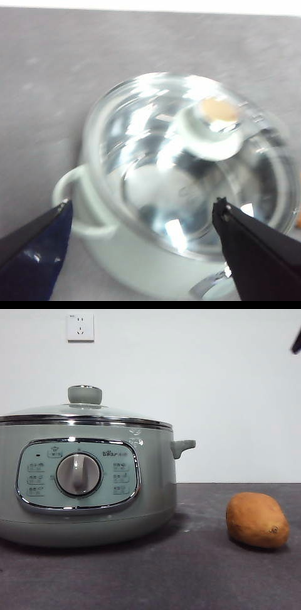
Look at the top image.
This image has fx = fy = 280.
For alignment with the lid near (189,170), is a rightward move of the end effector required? yes
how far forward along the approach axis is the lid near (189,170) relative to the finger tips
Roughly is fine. About 295 mm along the axis.
